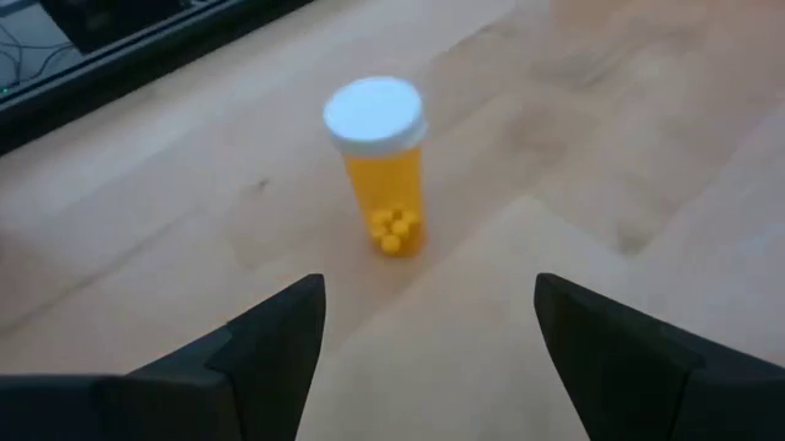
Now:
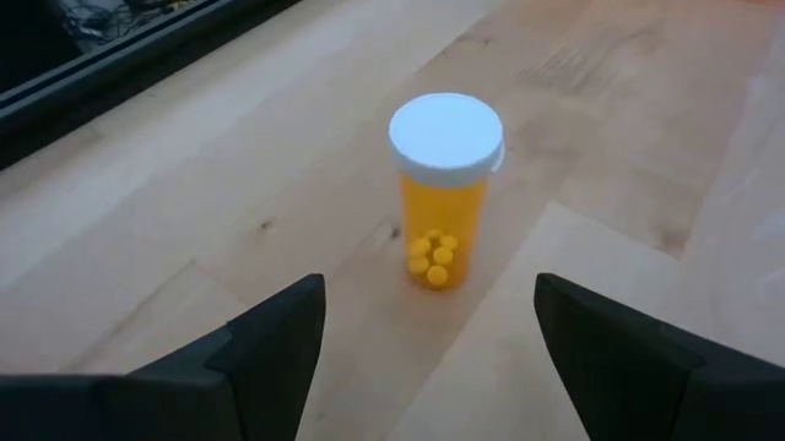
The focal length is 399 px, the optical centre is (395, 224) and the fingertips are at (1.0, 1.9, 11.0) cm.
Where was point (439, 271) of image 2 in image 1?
[394, 240]
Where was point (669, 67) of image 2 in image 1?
[694, 69]
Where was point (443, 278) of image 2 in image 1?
[396, 247]
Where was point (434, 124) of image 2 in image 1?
[363, 104]
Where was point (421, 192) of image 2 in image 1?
[356, 163]
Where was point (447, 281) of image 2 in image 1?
[398, 249]
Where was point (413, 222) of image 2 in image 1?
[360, 190]
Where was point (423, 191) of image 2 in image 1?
[358, 162]
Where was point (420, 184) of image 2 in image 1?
[352, 155]
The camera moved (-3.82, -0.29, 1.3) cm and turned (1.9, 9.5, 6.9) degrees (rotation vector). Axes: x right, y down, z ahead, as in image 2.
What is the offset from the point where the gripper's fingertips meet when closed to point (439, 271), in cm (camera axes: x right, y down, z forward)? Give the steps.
Same point in image 1: (394, 240)
Lens distortion: small
Corrected for the turn = (394, 240) rotated by (-1.9, -9.5, -6.9) degrees = (330, 258)
Shift in x = 330 - 439 = -109 px
Pixels from centre = 330 - 395 = -65 px
Depth = (focal length · move right - pixels from centre · move ahead) / shift = (399 · (-3.82) - (-65) · 1.3) / (-109) = (-1524.18 - (-84.5)) / (-109) = -1439.68 / (-109) = 13.2 cm
Right of the camera = (x - centre x) · depth / focal length = (439 - 395) · 13.2 / 399 = 1.5 cm
Down from the camera = (y - centre y) · depth / focal length = (271 - 224) · 13.2 / 399 = 1.6 cm
From the fingertips = (right, down, depth) - fingertips = (1.5, 1.6, 13.2) - (1.0, 1.9, 11.0) = (0.5, -0.3, 2.2) cm
Between the fingers? no
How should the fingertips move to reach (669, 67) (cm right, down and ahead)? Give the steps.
Same point in image 1: (694, 69)
Lens distortion: small
Corrected for the turn = (694, 69) rotated by (-1.9, -9.5, -6.9) degrees = (582, 71)
Shift in x = 582 - 669 = -87 px
Pixels from centre = 582 - 395 = 187 px
Depth = (focal length · move right - pixels from centre · move ahead) / shift = (399 · (-3.82) - 187 · 1.3) / (-87) = (-1524.18 - 243.1) / (-87) = -1767.28 / (-87) = 20.3 cm
Right of the camera = (x - centre x) · depth / focal length = (669 - 395) · 20.3 / 399 = 13.9 cm
Down from the camera = (y - centre y) · depth / focal length = (67 - 224) · 20.3 / 399 = -8.0 cm
From the fingertips = (right, down, depth) - fingertips = (13.9, -8.0, 20.3) - (1.0, 1.9, 11.0) = (12.9, -9.9, 9.3) cm
Between the fingers? no
